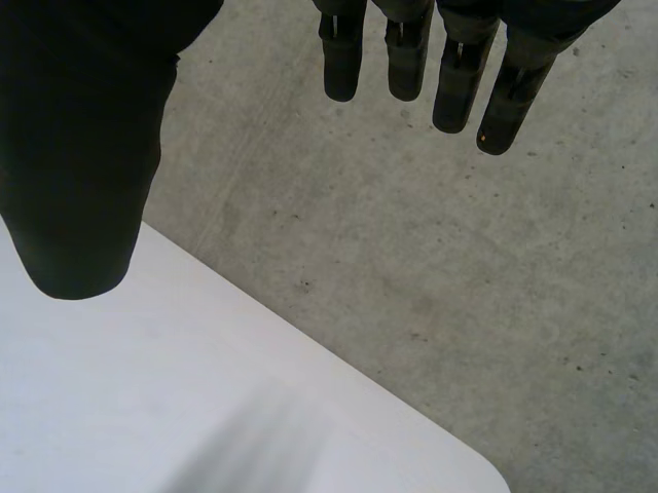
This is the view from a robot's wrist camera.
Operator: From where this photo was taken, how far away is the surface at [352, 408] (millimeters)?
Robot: 574 mm from the camera.
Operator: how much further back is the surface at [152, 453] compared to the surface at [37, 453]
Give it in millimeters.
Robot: Estimated 48 mm.
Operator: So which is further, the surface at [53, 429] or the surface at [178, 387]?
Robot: It's the surface at [178, 387].
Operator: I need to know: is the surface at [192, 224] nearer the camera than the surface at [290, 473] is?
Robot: No.
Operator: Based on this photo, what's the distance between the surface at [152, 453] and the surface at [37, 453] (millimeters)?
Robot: It's about 83 mm.
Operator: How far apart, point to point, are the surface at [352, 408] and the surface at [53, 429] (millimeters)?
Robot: The distance is about 373 mm.
